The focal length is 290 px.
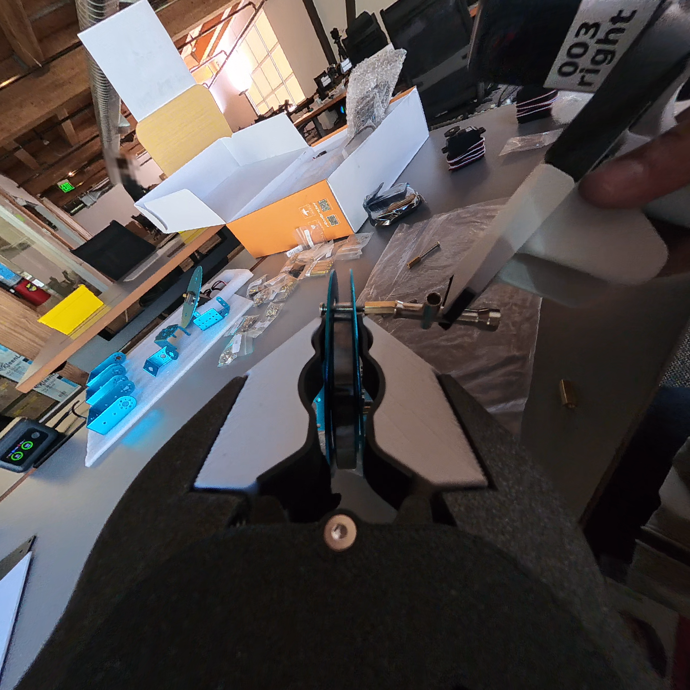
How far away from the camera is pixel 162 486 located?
6.2cm

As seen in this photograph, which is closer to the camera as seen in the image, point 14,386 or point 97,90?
point 14,386

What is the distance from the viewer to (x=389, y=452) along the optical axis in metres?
0.070

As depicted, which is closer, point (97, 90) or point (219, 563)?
point (219, 563)

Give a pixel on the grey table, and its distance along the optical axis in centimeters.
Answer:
(74, 496), 35.3 centimeters

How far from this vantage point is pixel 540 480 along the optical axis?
0.210 feet

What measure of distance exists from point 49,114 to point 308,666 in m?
7.796

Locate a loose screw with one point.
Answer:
(423,254)

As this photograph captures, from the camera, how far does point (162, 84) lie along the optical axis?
3.326 feet

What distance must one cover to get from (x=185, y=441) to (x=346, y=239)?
41.2cm

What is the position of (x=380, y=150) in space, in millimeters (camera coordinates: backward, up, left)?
(-469, 316, -58)

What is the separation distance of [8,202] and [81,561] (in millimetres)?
7113

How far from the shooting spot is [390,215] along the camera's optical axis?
1.283ft

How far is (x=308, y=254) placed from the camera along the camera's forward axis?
0.465 m

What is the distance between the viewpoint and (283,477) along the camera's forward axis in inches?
2.61

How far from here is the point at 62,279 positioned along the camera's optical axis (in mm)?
3850

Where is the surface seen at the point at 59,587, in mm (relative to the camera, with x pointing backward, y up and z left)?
(-262, -220, 258)

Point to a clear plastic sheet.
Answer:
(467, 343)

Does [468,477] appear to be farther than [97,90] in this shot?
No

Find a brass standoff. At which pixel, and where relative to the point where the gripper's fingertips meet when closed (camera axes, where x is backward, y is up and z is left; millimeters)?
(378, 308), offset (16, 3, -16)

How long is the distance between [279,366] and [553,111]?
1.507 feet

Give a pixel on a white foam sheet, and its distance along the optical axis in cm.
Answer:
[164,373], 44.9 cm

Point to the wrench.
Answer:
(433, 312)
